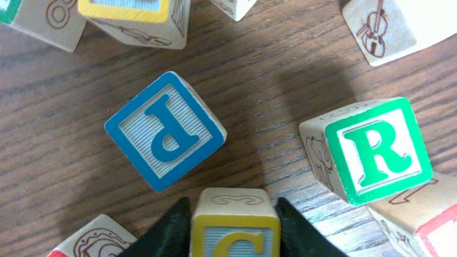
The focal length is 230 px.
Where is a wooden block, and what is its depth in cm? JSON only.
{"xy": [235, 220], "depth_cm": 7.3}
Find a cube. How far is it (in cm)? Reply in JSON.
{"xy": [146, 23], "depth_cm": 7.7}
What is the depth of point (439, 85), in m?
0.105
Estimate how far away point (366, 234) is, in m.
0.107
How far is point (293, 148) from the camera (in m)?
0.106
